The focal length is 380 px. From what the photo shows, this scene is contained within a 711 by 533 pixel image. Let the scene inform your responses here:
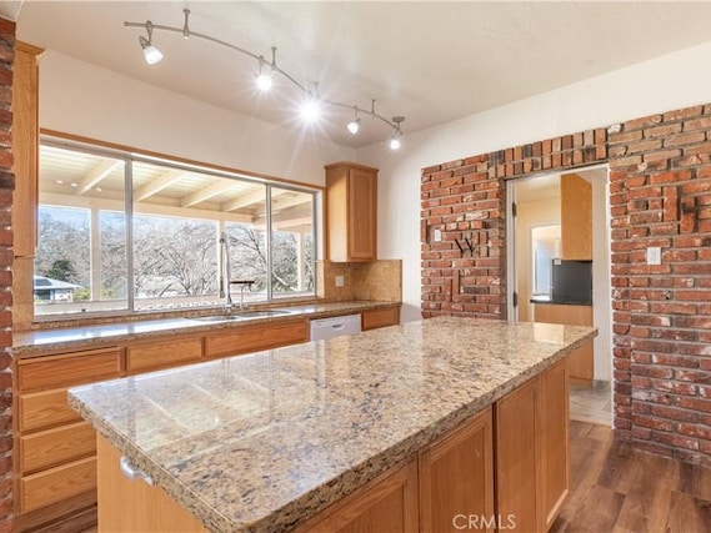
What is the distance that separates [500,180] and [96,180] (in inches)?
122

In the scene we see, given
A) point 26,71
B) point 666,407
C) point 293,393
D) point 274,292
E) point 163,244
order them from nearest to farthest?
point 293,393 → point 26,71 → point 666,407 → point 163,244 → point 274,292

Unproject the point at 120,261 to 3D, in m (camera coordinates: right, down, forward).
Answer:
(-1.67, -0.04, 2.79)

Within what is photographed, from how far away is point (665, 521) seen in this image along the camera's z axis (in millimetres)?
1742

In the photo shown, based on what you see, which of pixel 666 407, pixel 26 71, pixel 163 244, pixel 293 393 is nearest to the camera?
pixel 293 393

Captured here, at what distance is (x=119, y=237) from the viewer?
2.80 meters

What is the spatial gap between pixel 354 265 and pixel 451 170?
1.55 meters

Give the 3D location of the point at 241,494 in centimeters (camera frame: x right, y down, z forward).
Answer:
(-17, 34, 58)

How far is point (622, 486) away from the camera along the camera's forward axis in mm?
2050

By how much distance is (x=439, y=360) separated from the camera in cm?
137

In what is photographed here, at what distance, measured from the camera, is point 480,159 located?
3.38m

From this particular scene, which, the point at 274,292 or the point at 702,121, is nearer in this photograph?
the point at 702,121

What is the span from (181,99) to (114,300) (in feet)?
5.29

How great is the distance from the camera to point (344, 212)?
3.98 metres

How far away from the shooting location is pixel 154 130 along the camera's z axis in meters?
2.92

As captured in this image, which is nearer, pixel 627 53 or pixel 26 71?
pixel 26 71

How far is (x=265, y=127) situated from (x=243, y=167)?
48 cm

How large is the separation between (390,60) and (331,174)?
5.50ft

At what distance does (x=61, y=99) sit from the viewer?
251 centimetres

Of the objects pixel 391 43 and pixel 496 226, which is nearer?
pixel 391 43

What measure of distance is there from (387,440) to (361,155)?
13.2 feet

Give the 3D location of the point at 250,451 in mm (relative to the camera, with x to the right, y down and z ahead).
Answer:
(-194, 344, 721)

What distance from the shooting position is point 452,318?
2.45 m
